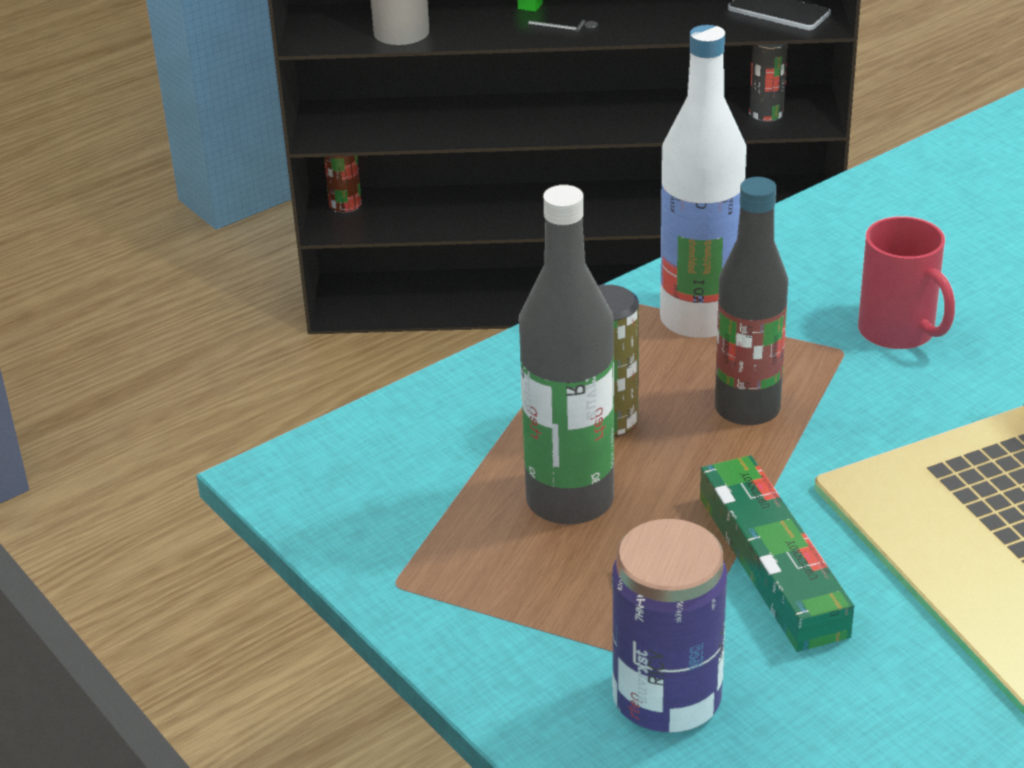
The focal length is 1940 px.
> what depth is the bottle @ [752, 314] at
5.5 feet
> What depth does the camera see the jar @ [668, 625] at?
4.5 feet
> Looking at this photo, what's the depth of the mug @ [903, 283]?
5.8 feet
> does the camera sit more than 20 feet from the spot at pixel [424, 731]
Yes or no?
No
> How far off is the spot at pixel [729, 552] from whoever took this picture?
5.3 feet
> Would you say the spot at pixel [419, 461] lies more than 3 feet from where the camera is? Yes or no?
Yes
